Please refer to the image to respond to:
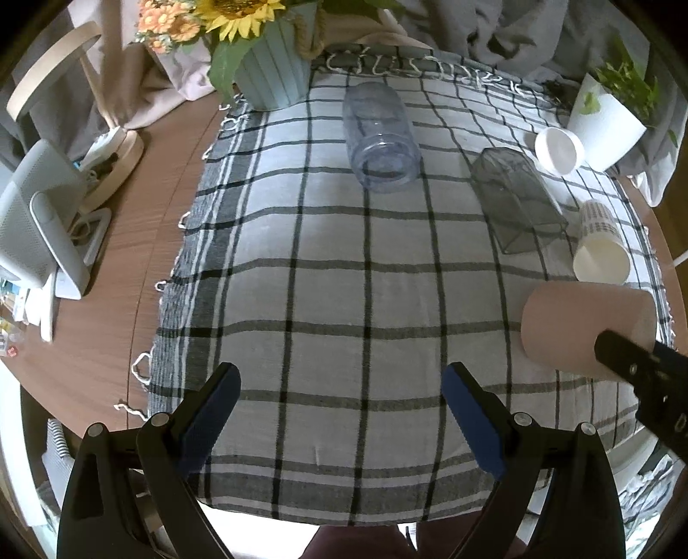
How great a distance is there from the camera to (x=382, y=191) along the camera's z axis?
9.48 inches

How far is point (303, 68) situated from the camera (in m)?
0.26

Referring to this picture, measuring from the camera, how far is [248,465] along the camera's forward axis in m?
0.16

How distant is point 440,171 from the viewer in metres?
0.25

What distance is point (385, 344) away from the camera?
0.19m

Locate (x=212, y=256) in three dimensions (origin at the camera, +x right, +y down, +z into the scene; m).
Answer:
(-0.120, -0.033, 0.224)

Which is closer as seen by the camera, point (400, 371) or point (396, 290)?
point (400, 371)

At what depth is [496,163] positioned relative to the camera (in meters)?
0.19

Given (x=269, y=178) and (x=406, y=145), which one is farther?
(x=269, y=178)

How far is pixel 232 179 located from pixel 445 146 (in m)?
0.25

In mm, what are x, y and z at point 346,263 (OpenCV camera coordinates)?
(4, -22, 216)

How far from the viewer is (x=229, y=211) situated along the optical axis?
241 millimetres

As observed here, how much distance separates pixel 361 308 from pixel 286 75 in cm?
31.5

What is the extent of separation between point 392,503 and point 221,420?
6.08 inches

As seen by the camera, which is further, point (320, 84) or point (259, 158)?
point (320, 84)

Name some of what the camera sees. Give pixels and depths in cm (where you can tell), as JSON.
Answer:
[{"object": "sunflower pot", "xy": [271, 73], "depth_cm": 24.5}, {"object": "smoky grey square cup", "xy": [516, 198], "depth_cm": 17.3}, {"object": "white plant pot", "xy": [606, 125]}, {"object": "small white cup", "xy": [559, 151]}, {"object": "wooden table", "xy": [121, 258], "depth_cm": 24.0}, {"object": "patterned paper cup", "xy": [600, 245]}]

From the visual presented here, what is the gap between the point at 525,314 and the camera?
170 millimetres

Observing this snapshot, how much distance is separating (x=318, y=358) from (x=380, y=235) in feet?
0.38
